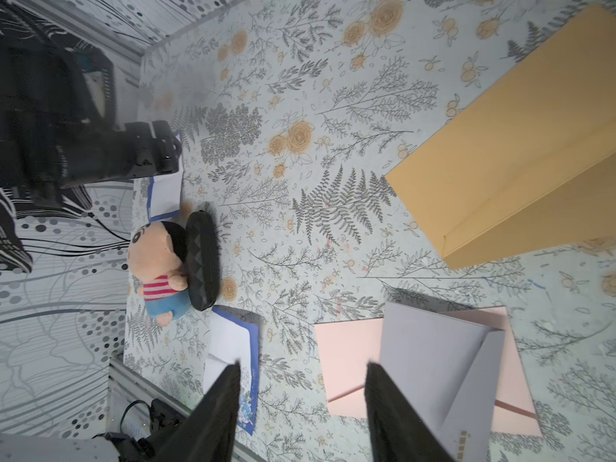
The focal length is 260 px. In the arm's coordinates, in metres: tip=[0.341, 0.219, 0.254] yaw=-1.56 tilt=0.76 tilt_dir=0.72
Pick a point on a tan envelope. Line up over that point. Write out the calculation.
Tan envelope: at (536, 160)
Where the gripper would land: (413, 295)
Offset right in the picture ≈ 0.113 m
Offset up in the picture ≈ 0.127 m
Picture right, in the arm's axes = (cos(yaw), sin(yaw)) = (cos(-1.56), sin(-1.56)) = (0.011, -1.000)
Picture up, in the arm's axes = (-sin(yaw), cos(yaw)) = (1.000, 0.011)
Move = offset right × picture right + offset up × picture up = 0.113 × (0.011, -1.000) + 0.127 × (1.000, 0.011) = (0.128, -0.112) m
Target = tip + move = (0.341, 0.219) + (0.128, -0.112) = (0.469, 0.107) m
Distance to move = √(0.128² + (-0.112)²) = 0.170 m
Lined up before the move (within 0.02 m)? 0.170 ≥ 0.02, so no
